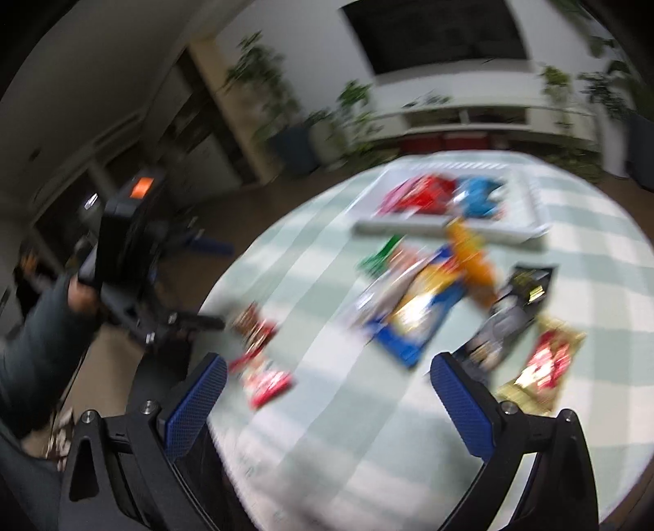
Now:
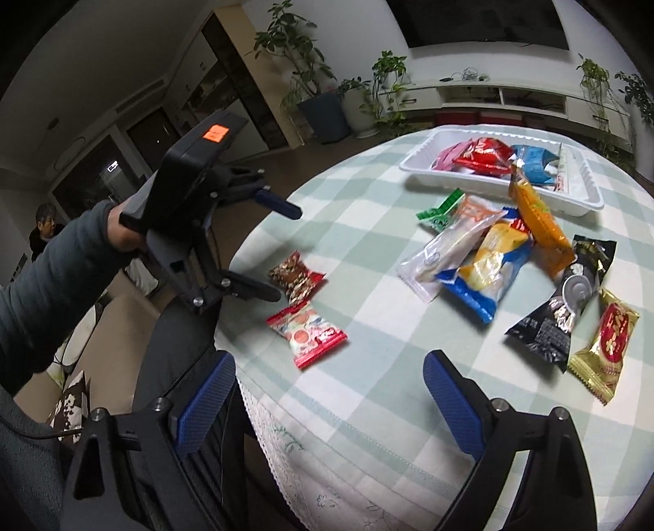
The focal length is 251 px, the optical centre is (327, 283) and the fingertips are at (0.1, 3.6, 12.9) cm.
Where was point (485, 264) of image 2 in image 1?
[412, 308]
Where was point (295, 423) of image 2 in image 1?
[252, 452]
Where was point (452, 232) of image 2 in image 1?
[385, 279]
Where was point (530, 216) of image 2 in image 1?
[461, 256]
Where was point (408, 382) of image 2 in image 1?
[342, 417]
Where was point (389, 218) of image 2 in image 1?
[335, 266]
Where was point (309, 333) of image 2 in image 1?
[262, 377]
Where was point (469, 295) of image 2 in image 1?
[396, 339]
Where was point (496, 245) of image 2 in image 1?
[424, 289]
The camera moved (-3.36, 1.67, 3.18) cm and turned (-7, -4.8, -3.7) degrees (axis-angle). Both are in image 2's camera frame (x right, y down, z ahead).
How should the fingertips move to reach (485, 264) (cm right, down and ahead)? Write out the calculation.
Same point in image 1: (412, 308)
Lens distortion: too large to triangulate
Depth by eye ~ 15.6 cm
Right of the camera ~ 11.4 cm
Down from the camera ~ -1.4 cm
From the fingertips = (right, down, depth) - fingertips = (11.4, -1.4, 15.6) - (0.1, 3.6, 12.9) = (11.3, -5.0, 2.7) cm
If I closed now, would that point be between the fingertips? no
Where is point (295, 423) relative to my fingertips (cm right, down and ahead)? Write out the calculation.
Same point in image 1: (252, 452)
Lens distortion: too large to triangulate
Depth by eye ~ 16.3 cm
Right of the camera ~ -2.4 cm
Down from the camera ~ 10.3 cm
From the fingertips = (right, down, depth) - fingertips = (-2.4, 10.3, 16.3) - (0.1, 3.6, 12.9) = (-2.5, 6.7, 3.4) cm
If I closed now, would that point be between the fingertips? no
